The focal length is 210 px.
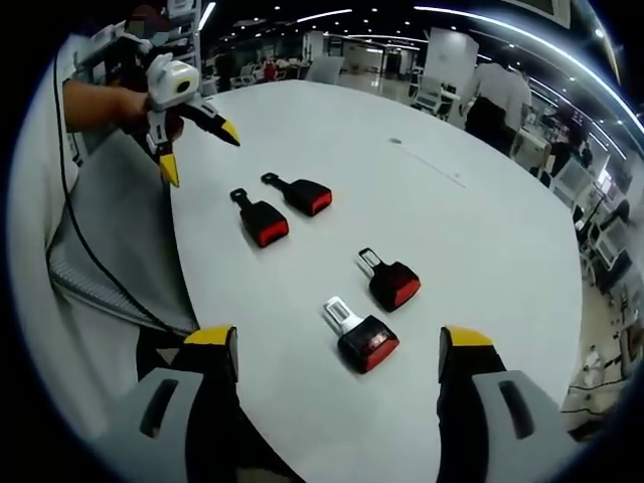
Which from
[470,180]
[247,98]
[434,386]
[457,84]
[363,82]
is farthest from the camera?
[363,82]

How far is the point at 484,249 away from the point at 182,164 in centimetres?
77.9

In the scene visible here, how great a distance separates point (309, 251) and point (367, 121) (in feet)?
2.345

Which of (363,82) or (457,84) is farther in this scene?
(363,82)

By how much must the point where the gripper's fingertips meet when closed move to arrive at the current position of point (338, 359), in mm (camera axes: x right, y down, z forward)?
(8, 67, 82)

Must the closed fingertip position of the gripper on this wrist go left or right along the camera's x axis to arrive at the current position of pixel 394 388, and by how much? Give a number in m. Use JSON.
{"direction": "right", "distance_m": 0.069}

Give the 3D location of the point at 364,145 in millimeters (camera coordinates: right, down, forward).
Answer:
(111, -289, 591)

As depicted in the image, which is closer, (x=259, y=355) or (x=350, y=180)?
(x=259, y=355)

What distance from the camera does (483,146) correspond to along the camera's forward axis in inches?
33.87

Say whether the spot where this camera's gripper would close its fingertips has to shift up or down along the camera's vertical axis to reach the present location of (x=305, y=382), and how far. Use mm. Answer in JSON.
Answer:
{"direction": "down", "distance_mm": 86}

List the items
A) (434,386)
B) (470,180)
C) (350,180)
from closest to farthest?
(434,386) → (350,180) → (470,180)

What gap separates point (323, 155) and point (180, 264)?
0.417m

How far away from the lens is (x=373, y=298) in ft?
0.858

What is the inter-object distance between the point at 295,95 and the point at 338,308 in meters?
1.309

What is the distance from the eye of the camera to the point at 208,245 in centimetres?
30.1

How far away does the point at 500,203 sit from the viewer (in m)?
0.466

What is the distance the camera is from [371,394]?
0.180m

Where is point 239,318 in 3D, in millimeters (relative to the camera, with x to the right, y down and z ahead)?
(-106, 93, 230)

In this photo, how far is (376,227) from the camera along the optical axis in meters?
0.351

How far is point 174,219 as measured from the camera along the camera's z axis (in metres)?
0.333

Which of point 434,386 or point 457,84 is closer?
point 434,386

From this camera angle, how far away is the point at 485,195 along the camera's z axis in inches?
18.85

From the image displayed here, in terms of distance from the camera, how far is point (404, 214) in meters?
0.380

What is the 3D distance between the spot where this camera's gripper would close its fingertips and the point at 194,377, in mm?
88

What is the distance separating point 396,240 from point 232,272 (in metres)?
0.254

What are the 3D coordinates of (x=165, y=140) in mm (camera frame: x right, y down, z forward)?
(-235, -146, 217)

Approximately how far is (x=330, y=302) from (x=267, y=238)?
0.126 m
